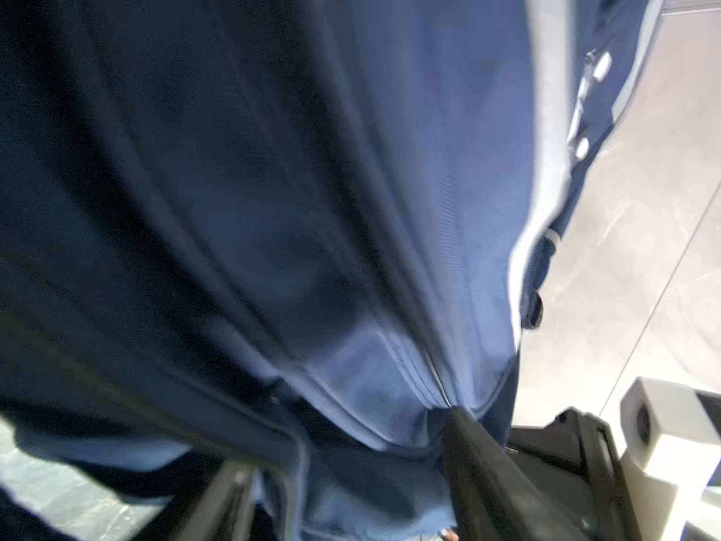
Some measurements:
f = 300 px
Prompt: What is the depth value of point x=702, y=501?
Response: 14.7 cm

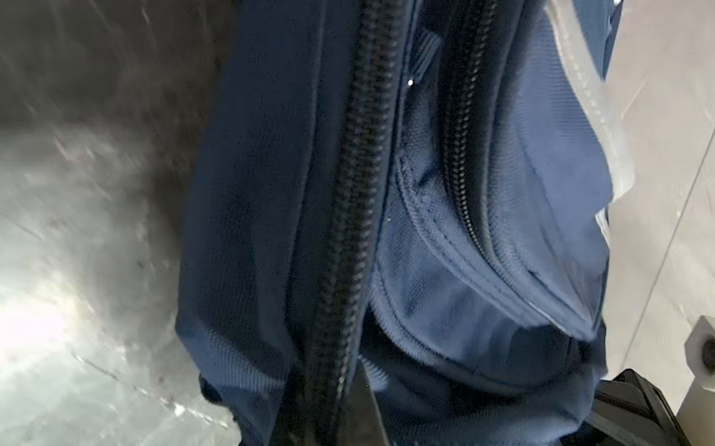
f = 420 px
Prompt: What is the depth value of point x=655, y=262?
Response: 69.2 cm

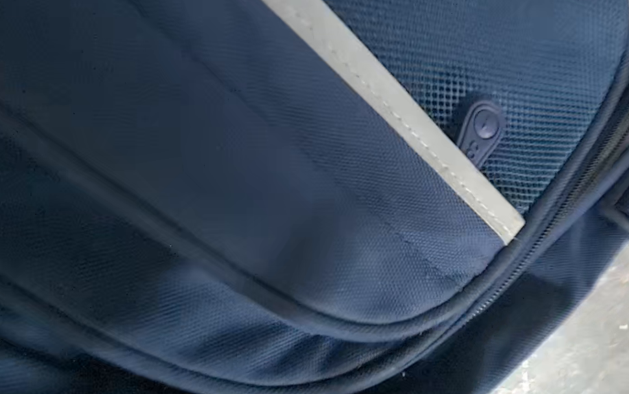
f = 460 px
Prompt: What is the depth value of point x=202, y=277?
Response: 13.0 cm

